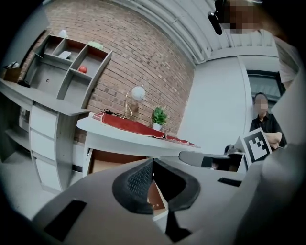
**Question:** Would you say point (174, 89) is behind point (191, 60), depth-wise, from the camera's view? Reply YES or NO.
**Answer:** NO.

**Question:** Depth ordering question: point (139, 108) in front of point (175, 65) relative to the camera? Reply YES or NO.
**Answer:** YES.

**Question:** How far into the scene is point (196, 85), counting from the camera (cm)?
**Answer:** ~131.8 centimeters.

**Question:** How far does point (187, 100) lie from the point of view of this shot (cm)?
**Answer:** ~138.9 centimeters.

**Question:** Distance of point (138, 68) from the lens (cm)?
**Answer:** ~74.8 centimeters.

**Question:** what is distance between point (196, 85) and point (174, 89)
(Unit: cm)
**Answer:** ~64.8 centimeters.

